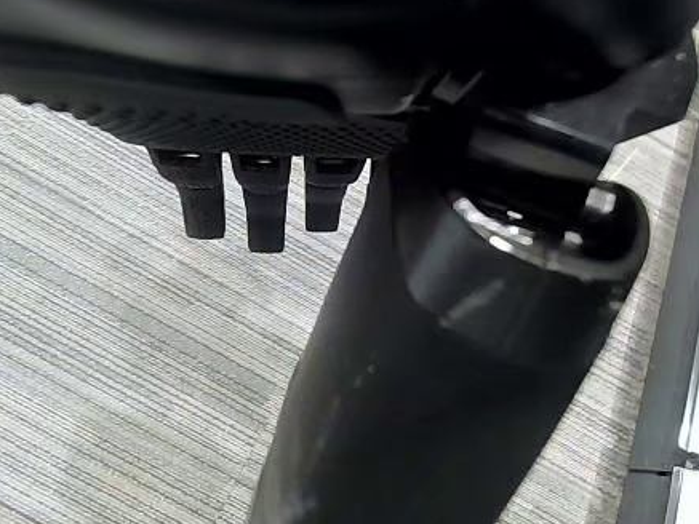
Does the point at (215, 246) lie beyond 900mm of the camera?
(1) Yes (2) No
2
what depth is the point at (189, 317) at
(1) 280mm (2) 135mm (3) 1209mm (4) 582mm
4
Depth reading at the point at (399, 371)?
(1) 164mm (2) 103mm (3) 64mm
3
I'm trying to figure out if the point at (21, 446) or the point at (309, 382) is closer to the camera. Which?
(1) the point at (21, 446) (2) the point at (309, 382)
2
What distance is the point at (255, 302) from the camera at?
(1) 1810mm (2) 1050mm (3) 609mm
3
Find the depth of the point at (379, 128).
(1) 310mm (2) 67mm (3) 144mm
2
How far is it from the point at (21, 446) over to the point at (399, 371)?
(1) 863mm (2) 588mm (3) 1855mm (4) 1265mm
2
